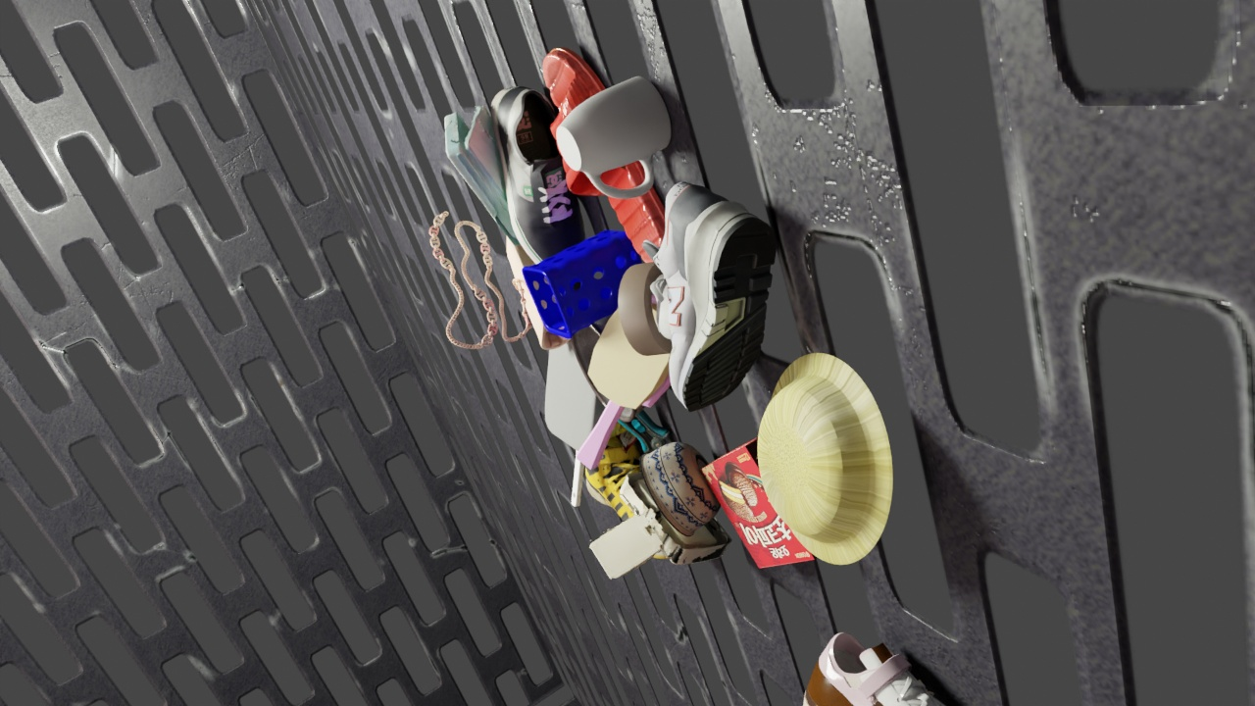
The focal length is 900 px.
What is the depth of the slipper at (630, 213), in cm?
93.3
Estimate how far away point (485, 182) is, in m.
1.069
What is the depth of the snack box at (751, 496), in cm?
99.2
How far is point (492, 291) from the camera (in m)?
1.163
